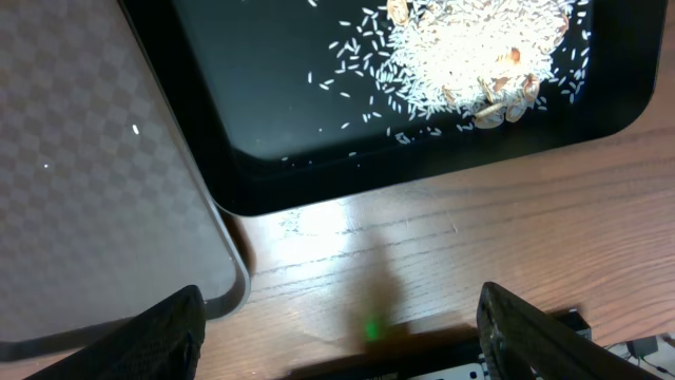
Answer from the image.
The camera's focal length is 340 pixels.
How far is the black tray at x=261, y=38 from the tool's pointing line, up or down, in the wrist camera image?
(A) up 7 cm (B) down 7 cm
A
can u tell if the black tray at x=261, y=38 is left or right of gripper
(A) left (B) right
A
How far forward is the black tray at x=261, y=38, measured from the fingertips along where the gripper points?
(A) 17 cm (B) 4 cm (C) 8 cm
A
